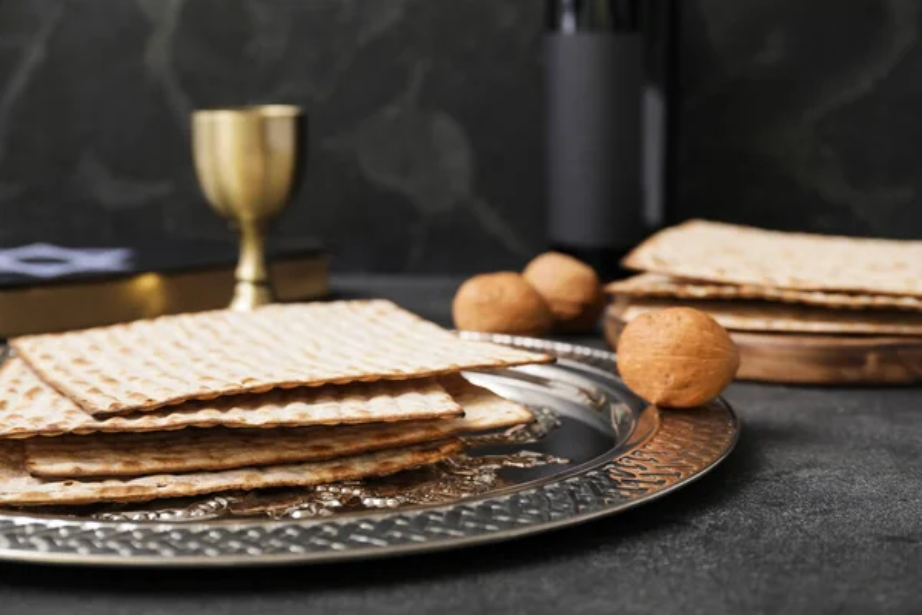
Along the viewing direction, how far away is the walnut at (676, 357)? 74.4 centimetres.
which one closer to camera, the square matzo cracker at (251, 355) or the surface at (174, 79)? The square matzo cracker at (251, 355).
what depth is the surface at (301, 269) at 101.9 centimetres.
Tell me how far into the scene the gold goblet at (249, 180) sits, measured from the camera. 95.0 centimetres.
farther from camera: the black bottle label at (595, 139) or the surface at (11, 228)? The surface at (11, 228).
200 centimetres — is the goblet stem at (251, 269) closer than that to the camera? Yes.
How far does the surface at (11, 228) sit from the surface at (772, 162)? 44.4 centimetres.
How far away from the viewer does the surface at (772, 162) sit? 107.7 centimetres.
